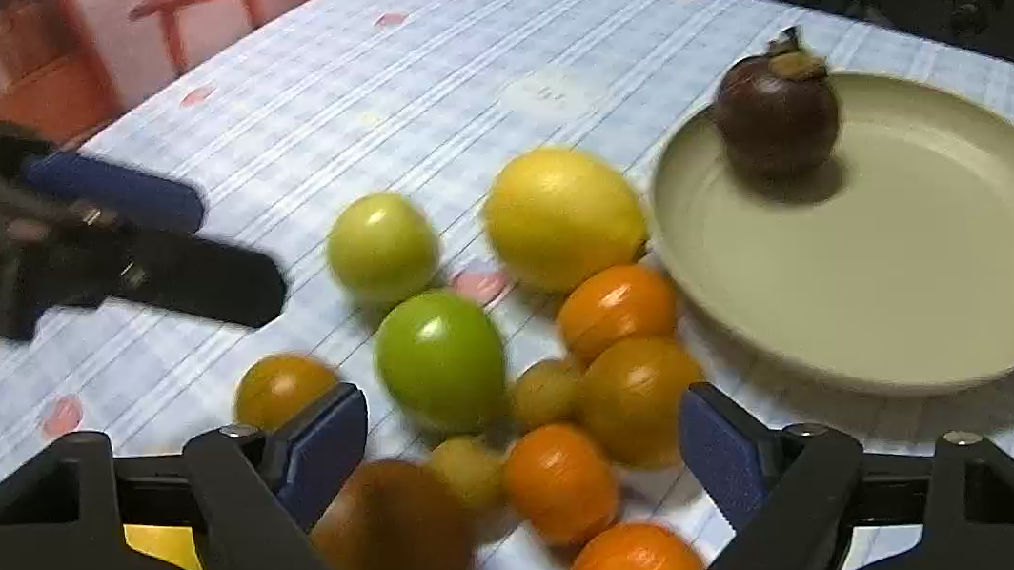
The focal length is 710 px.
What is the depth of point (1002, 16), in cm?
77.8
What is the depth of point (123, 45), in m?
0.838
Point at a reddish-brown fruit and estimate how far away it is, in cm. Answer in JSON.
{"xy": [395, 526], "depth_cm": 16.8}
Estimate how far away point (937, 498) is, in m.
0.068
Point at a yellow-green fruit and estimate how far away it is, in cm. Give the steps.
Position in the image: (382, 245)
Edge pixels: (336, 280), (426, 220)
Span in the image = sqrt((426 - 336)**2 + (280 - 220)**2) = 108 px
Physical span ~ 4.3 cm
Distance from the camera = focal length * physical span / span in the image = 710 * 4.3 / 108 = 28.3 cm
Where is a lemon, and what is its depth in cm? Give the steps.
Position in the image: (563, 217)
Edge pixels: (494, 253), (628, 181)
Span in the image = sqrt((628 - 494)**2 + (253 - 181)**2) = 152 px
Physical span ~ 5.7 cm
Distance from the camera = focal length * physical span / span in the image = 710 * 5.7 / 152 = 26.6 cm
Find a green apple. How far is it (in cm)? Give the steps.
Position in the image: (438, 360)
Edge pixels: (375, 372), (507, 357)
Span in the image = sqrt((507 - 375)**2 + (372 - 357)**2) = 133 px
Physical span ~ 4.5 cm
Distance from the camera = focal length * physical span / span in the image = 710 * 4.5 / 133 = 24.0 cm
